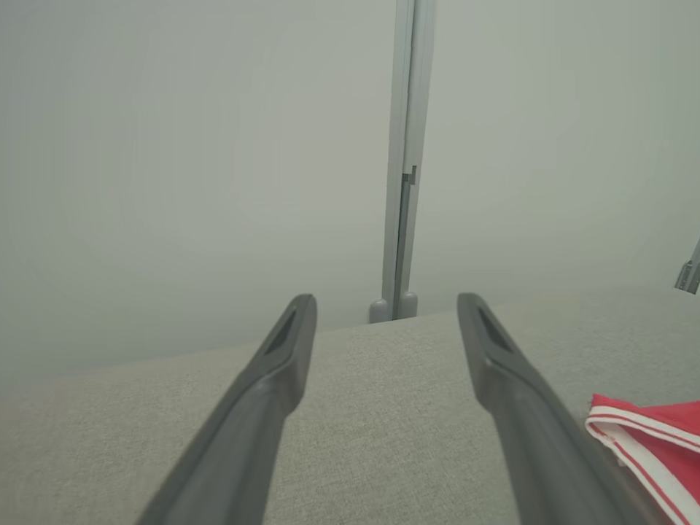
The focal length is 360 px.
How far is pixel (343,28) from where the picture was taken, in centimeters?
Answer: 54.3 cm.
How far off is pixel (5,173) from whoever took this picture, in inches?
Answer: 19.4 in.
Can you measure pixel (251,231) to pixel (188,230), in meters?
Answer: 0.093 m.
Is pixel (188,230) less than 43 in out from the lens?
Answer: Yes.
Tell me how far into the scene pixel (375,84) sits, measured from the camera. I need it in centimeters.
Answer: 58.2 cm.
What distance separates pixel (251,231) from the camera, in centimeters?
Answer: 60.8 cm.
